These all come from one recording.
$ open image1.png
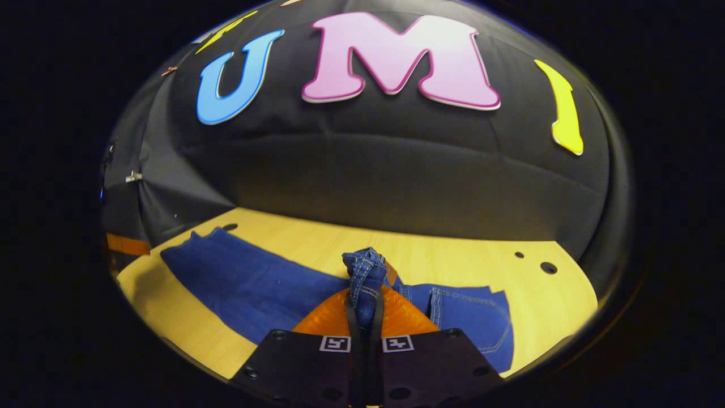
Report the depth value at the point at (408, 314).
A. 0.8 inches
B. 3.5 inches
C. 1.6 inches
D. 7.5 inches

B

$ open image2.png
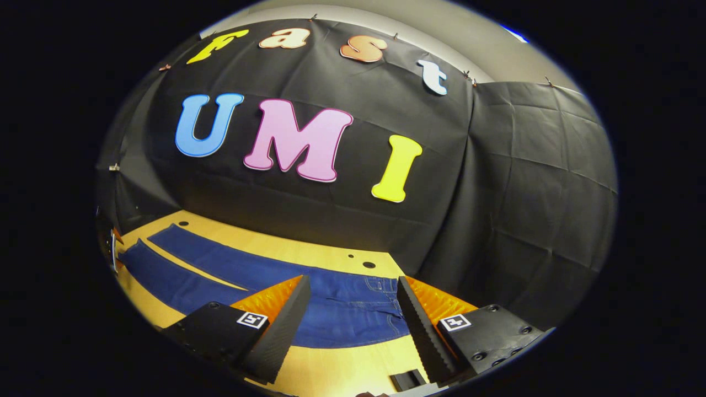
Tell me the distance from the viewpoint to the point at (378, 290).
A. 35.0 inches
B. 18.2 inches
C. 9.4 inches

B

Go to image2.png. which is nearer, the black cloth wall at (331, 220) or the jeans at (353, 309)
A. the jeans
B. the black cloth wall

A

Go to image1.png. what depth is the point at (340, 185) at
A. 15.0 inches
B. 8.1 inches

A

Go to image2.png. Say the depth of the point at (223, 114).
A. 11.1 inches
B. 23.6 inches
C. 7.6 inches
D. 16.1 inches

D

